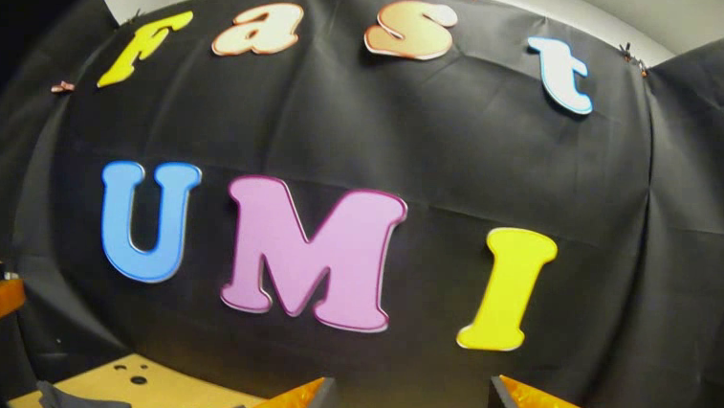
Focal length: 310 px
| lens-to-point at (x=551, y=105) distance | 60.3 cm |
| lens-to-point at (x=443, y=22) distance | 64.2 cm |
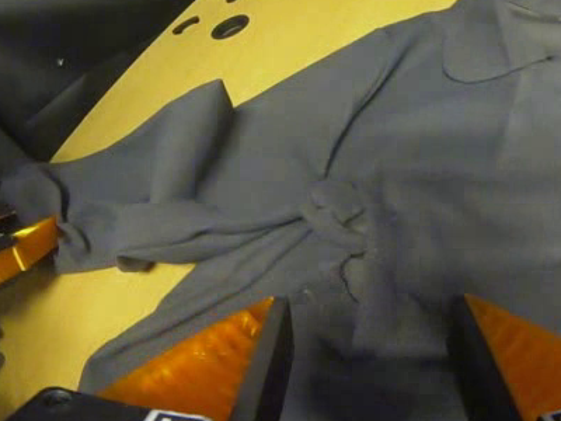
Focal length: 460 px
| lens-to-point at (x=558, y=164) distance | 24.1 cm |
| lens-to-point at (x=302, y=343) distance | 24.4 cm |
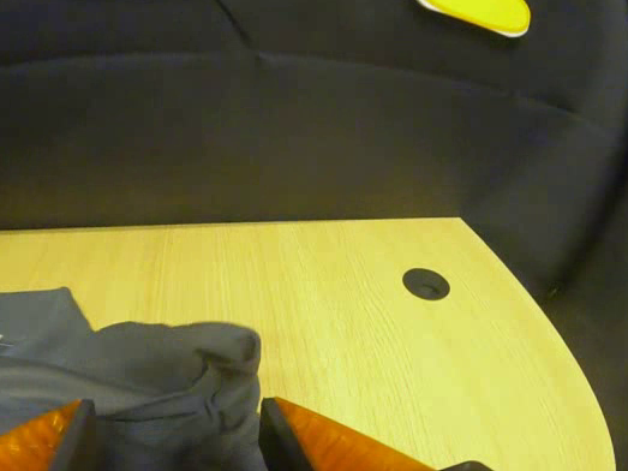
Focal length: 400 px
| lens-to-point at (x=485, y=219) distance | 52.4 cm |
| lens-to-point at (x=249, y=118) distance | 33.3 cm |
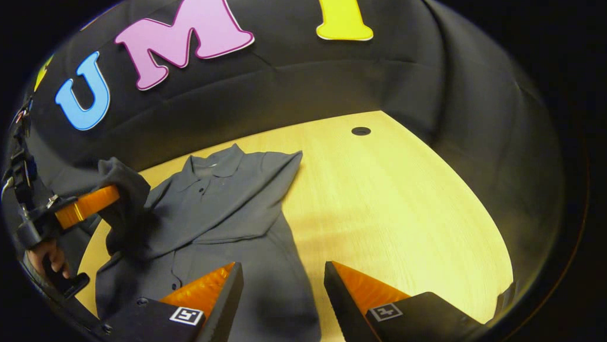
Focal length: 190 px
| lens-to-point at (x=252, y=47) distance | 35.9 cm |
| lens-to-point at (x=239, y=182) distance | 38.1 cm |
